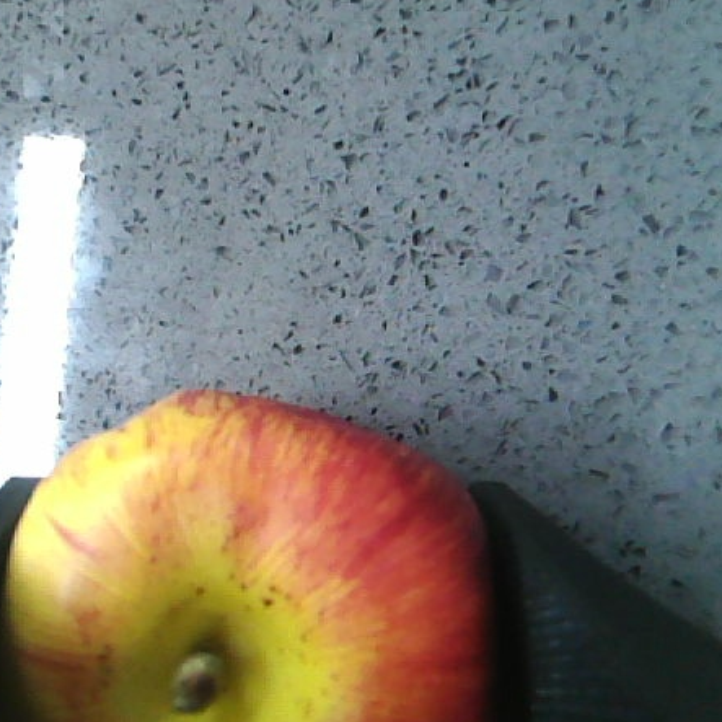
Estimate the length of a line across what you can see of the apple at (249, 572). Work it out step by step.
Physical size ≈ 5.7 cm
Edges: (7, 572), (488, 572)
Size in pixels = 488 - 7 = 481 px
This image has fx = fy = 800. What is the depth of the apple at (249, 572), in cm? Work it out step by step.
Distance = focal length * physical size / size in pixels = 800 * 5.7 / 481 = 9.5 cm
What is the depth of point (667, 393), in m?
0.145
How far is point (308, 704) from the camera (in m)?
0.089
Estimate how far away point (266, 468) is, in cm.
9.5
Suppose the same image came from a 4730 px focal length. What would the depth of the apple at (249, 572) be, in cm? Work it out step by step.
Distance = focal length * physical size / size in pixels = 4730 * 5.7 / 481 = 56.1 cm
